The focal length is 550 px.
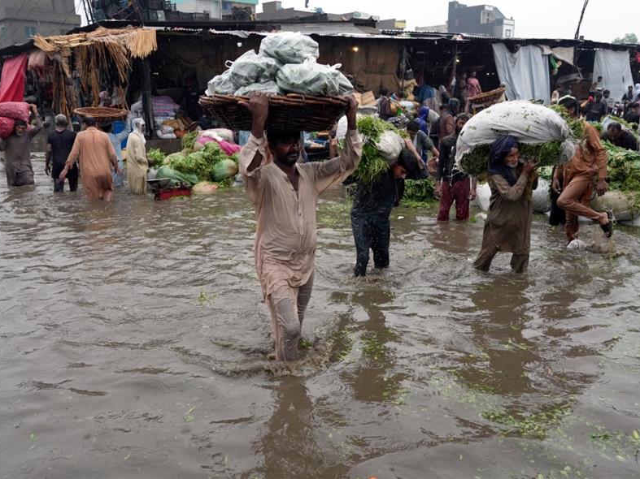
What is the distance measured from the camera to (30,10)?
132ft

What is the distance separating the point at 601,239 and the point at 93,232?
694cm

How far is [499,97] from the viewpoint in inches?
489

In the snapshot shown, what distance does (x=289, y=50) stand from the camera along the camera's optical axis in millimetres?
3432

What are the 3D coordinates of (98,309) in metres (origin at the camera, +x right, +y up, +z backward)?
(-2.07, -0.66, -5.21)

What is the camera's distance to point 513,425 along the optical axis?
126 inches

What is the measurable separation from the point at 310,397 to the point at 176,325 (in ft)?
5.66

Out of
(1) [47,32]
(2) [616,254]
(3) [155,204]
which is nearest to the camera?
(2) [616,254]

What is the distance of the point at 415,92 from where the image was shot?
18130mm

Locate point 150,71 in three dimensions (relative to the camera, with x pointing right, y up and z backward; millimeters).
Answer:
(-4827, 4795, -15752)

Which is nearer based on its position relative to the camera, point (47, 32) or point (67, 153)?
point (67, 153)

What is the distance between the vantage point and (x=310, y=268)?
12.6 ft

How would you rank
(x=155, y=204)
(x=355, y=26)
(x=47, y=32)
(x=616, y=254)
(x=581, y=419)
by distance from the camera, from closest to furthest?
(x=581, y=419) < (x=616, y=254) < (x=155, y=204) < (x=355, y=26) < (x=47, y=32)

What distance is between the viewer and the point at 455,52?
17715mm

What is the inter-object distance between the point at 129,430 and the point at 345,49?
1547 centimetres

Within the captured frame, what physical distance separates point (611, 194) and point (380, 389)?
6.16 m

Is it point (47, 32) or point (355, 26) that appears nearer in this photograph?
point (355, 26)

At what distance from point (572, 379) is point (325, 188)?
2149 millimetres

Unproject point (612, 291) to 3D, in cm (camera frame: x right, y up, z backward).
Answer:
(291, -52, -543)

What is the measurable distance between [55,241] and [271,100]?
5.81 meters

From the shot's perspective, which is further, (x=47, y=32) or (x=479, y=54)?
(x=47, y=32)

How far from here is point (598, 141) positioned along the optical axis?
6523mm

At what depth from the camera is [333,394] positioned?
3.65 metres
